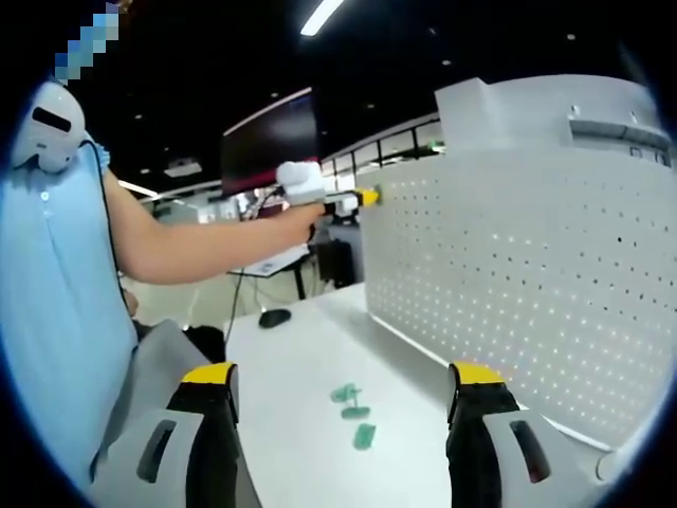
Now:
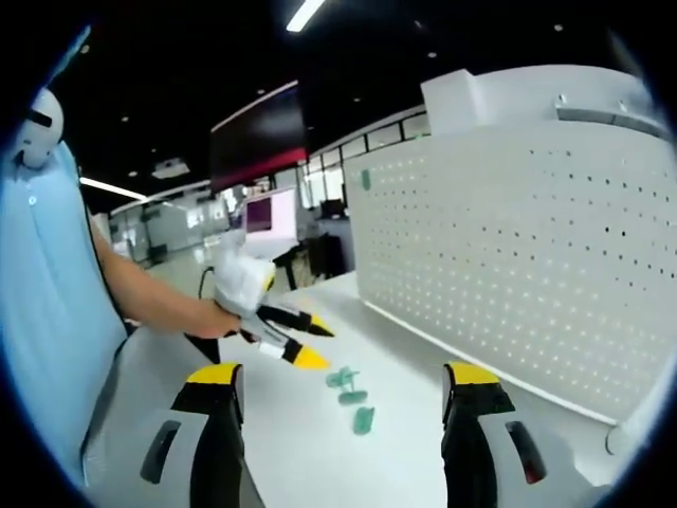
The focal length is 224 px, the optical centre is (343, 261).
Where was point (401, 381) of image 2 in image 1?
[403, 399]
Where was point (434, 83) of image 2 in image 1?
[447, 91]
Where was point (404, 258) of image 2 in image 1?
[413, 277]
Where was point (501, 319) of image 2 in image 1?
[506, 344]
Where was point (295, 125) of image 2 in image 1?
[308, 130]
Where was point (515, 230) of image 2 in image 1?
[522, 257]
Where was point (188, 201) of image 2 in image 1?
[199, 200]
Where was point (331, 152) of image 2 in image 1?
[344, 157]
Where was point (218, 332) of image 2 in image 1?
moved
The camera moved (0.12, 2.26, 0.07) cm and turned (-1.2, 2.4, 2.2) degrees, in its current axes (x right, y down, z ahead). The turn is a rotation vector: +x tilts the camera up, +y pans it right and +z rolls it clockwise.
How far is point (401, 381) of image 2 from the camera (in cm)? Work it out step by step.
In image 1: (403, 399)
Lens distortion: too large to triangulate
Estimated depth ≈ 31.5 cm
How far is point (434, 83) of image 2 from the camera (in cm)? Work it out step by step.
In image 1: (447, 91)
Lens distortion: too large to triangulate
Estimated depth ≈ 199.7 cm
